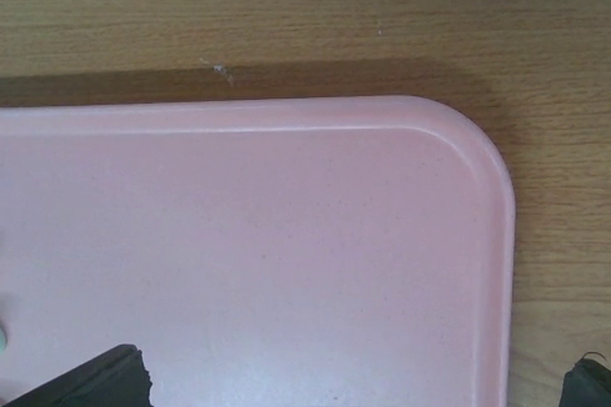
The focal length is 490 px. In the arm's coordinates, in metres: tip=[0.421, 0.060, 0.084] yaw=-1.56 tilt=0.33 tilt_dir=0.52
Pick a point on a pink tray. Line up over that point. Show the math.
Pink tray: pixel (300, 259)
Where the gripper would land: (394, 276)
Offset right in the picture ≈ -0.032 m
Offset up in the picture ≈ 0.004 m
Picture right, in the arm's axes = (cos(yaw), sin(yaw)) = (cos(-1.56), sin(-1.56)) = (0.011, -1.000)
Picture up, in the arm's axes = (-sin(yaw), cos(yaw)) = (1.000, 0.011)
Move = offset right * picture right + offset up * picture up = -0.032 * (0.011, -1.000) + 0.004 * (1.000, 0.011) = (0.004, 0.032) m
New position = tip + move = (0.421, 0.060) + (0.004, 0.032) = (0.425, 0.092) m
Length of the move = sqrt(0.004^2 + 0.032^2) = 0.032 m
Lined up already (within 0.02 m)? 0.032 >= 0.02, so no
